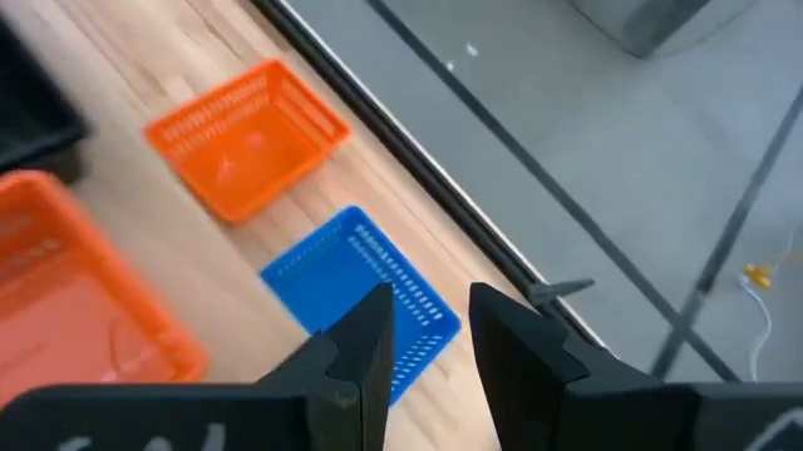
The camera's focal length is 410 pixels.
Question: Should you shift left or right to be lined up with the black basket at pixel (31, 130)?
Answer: left

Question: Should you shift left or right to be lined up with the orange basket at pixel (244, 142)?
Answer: left

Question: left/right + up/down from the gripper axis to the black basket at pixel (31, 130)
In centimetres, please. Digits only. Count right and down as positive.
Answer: (-22.4, -2.7)

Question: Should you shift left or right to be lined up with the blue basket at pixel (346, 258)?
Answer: left

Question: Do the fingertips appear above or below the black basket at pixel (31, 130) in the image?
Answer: below

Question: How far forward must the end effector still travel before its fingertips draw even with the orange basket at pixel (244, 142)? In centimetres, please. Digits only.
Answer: 34.7

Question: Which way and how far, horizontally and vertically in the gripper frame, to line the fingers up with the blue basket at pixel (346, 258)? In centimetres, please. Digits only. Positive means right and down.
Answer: (-6.5, 12.3)

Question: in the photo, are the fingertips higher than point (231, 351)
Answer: yes

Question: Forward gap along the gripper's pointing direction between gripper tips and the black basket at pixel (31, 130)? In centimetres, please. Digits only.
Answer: 14.3

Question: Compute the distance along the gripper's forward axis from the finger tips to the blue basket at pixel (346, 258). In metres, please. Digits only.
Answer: 0.291

